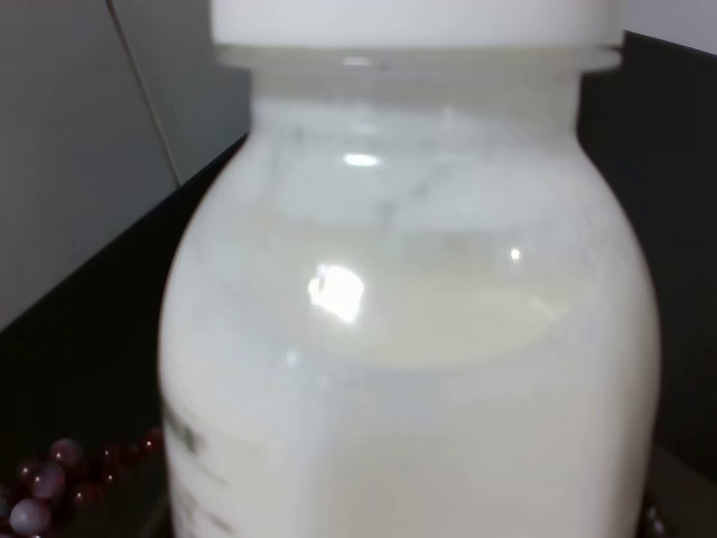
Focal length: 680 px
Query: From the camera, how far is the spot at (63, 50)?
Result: 48cm
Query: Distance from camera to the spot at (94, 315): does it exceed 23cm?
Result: Yes
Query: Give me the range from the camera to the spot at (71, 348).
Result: 49cm
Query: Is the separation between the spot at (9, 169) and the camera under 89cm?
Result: Yes
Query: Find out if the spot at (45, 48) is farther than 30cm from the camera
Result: Yes
